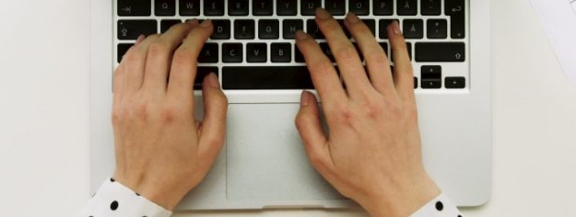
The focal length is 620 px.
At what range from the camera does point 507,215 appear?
2.08 ft

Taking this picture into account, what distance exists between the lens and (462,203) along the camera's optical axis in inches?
24.4

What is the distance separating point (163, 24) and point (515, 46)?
361 mm

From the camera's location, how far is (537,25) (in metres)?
0.62

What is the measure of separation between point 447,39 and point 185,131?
0.27m

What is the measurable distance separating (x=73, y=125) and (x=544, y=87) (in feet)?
1.62

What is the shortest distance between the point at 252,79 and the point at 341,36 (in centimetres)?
10

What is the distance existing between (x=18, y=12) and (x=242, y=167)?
11.4 inches

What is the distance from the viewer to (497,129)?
632mm

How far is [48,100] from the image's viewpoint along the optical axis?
695mm

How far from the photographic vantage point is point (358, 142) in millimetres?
610

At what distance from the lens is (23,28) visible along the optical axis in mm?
701

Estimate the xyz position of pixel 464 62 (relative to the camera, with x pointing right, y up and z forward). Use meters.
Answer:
(0.18, 0.05, 0.61)

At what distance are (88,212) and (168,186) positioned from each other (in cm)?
8

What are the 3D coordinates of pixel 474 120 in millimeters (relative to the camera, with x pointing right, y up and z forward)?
(187, -13, 611)

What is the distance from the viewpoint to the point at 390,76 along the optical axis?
607 mm

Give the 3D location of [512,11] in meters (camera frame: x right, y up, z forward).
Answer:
(0.24, 0.10, 0.63)

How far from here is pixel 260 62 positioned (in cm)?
63
